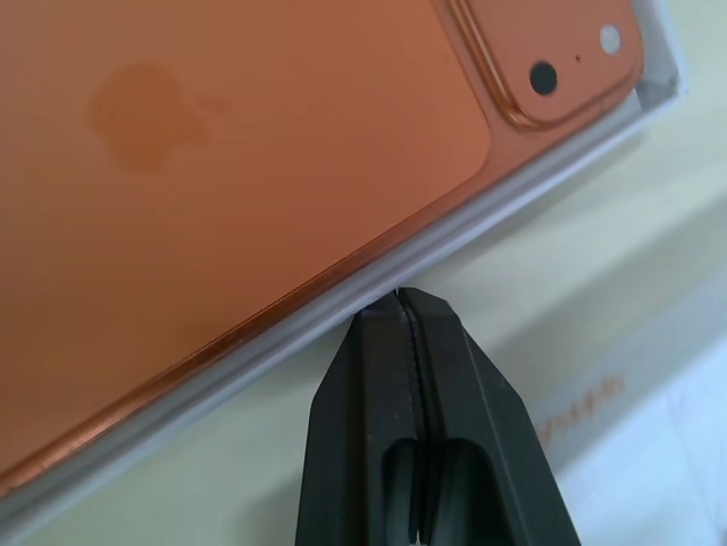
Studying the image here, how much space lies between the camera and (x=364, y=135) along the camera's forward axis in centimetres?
8.0

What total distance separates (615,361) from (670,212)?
0.04 meters

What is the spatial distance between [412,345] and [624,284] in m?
0.07

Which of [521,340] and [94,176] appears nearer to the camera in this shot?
[94,176]

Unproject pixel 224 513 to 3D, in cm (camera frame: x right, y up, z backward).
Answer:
(-2.7, -4.8, -8.9)

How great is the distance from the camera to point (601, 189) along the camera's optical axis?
11.4 centimetres

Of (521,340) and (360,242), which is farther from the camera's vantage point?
(521,340)

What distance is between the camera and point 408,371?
6.8cm

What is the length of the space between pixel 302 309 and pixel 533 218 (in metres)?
0.06

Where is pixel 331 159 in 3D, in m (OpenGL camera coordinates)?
(-0.005, 0.020, -0.079)

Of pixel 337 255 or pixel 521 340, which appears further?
pixel 521 340

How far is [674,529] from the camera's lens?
0.11 m

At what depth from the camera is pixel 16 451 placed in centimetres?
7.3

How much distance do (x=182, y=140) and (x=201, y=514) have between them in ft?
0.23

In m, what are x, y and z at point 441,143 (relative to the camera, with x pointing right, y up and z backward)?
(0.016, 0.024, -0.083)

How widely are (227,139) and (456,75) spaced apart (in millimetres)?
43

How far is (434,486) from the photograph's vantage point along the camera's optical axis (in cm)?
6.2

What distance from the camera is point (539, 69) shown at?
0.09 meters

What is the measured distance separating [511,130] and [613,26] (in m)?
0.03

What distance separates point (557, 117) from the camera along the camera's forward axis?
0.09m

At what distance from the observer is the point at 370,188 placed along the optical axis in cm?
8.1
